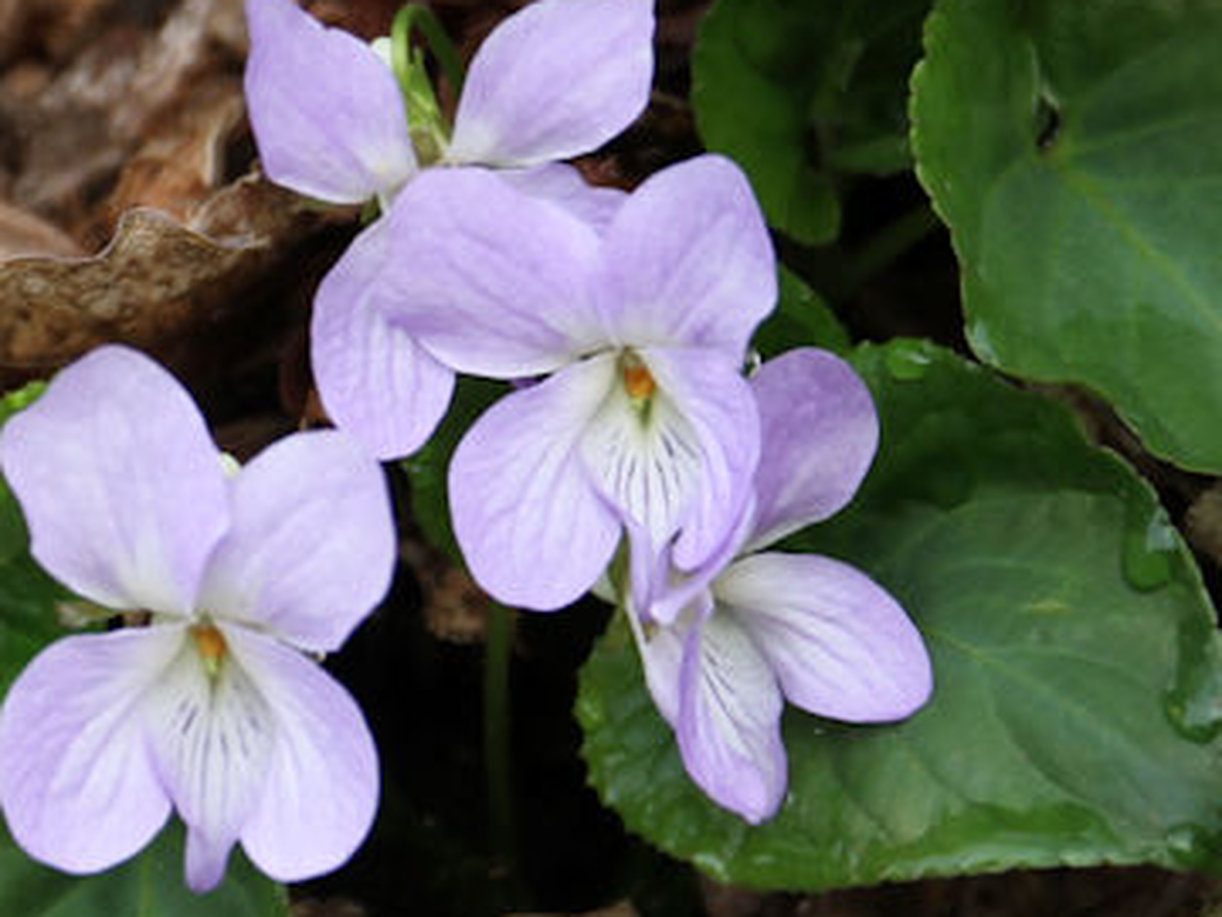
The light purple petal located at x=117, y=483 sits 11 centimeters from the camera.
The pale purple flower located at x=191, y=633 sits 11 centimeters from the camera.
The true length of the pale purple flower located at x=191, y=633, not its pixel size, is 2 centimeters.
